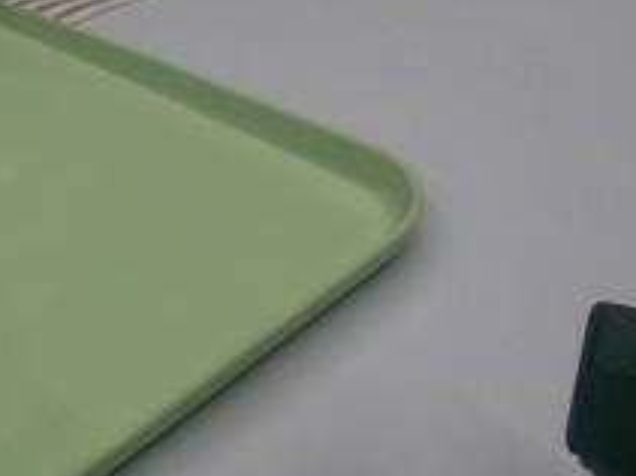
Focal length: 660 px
the surface at (381, 70) → the surface at (381, 429) length: 8 inches
the surface at (100, 64) → the surface at (327, 248) length: 7 inches
the surface at (125, 360) → the surface at (486, 372) length: 4 inches
farther item, the surface at (327, 248) vs the surface at (125, 360): the surface at (327, 248)
distance camera to the surface at (486, 372): 7 inches
the surface at (100, 64) depth value: 12 inches
depth to the surface at (381, 429): 6 inches
